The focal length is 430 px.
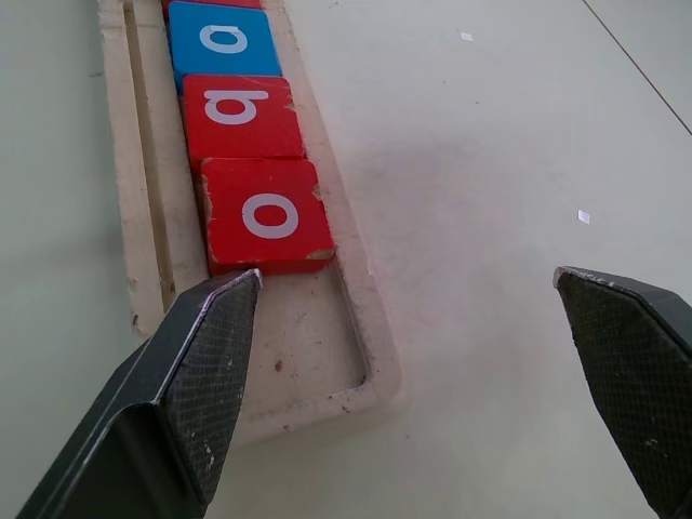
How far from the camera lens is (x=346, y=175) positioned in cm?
13.9

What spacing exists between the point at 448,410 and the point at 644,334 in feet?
0.184

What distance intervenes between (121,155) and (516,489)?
13.7 cm

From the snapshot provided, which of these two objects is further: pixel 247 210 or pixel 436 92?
pixel 436 92

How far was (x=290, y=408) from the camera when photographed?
101mm

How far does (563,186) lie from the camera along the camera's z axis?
169 mm

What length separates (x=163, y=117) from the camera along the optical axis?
123 mm

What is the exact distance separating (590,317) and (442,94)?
11.7 cm

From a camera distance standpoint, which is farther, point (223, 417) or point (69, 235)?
point (69, 235)

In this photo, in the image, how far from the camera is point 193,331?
0.220 feet

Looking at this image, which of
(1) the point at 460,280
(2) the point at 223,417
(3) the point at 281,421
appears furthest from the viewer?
(1) the point at 460,280

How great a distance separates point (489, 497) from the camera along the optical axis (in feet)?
0.351

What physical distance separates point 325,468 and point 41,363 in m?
0.068

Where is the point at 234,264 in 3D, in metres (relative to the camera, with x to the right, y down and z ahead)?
(-0.026, 0.001, 0.104)

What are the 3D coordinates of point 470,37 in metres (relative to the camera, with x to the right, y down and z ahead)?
(0.061, -0.103, 0.197)

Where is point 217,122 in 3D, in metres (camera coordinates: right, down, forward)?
(-0.034, -0.038, 0.119)

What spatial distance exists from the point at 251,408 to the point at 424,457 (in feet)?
0.148

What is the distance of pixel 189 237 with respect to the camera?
0.111 metres

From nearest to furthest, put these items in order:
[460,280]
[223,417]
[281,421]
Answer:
[223,417] → [281,421] → [460,280]

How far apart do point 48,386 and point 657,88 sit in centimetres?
29.2

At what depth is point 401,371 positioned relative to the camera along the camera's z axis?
0.376 feet

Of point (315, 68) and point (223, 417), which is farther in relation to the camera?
point (315, 68)

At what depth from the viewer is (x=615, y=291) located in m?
0.080
